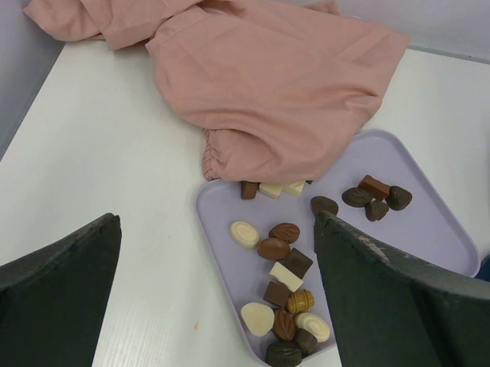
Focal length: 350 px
left or right of the jaws: the lilac tray near (430, 239)
Right
how far in front of the tool tip is the lilac tray near (430, 239), along the approach
In m, please. No need to be exact.
Approx. 0.13 m
